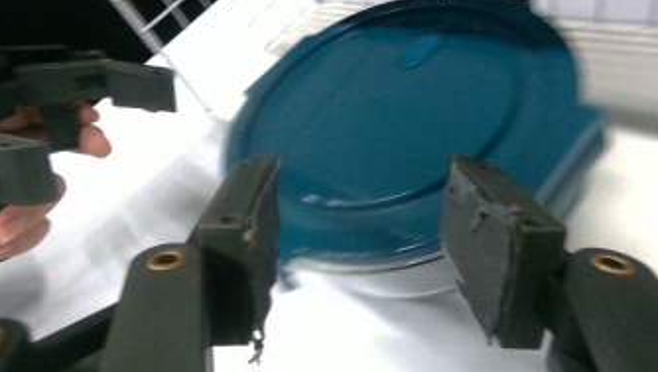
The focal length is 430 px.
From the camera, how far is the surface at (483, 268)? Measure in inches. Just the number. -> 3.3
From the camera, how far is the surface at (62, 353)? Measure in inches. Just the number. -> 2.4
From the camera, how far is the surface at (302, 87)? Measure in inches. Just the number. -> 8.5
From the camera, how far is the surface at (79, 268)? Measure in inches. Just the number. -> 12.6
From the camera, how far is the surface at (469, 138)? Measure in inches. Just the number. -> 6.3
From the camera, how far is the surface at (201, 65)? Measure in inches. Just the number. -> 17.4
